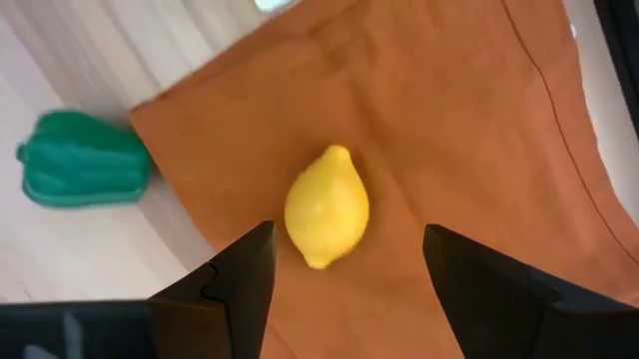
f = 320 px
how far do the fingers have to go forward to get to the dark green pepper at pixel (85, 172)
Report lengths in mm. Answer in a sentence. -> In the pointing direction, the distance still to close between the jaws and the dark green pepper at pixel (85, 172) is 49 millimetres.
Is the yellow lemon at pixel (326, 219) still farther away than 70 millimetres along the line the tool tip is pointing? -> No.
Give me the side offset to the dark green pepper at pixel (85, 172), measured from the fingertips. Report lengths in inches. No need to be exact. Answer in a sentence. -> The left-right offset of the dark green pepper at pixel (85, 172) with respect to the end effector is 5 inches to the left.
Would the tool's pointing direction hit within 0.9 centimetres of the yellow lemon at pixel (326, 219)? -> No.
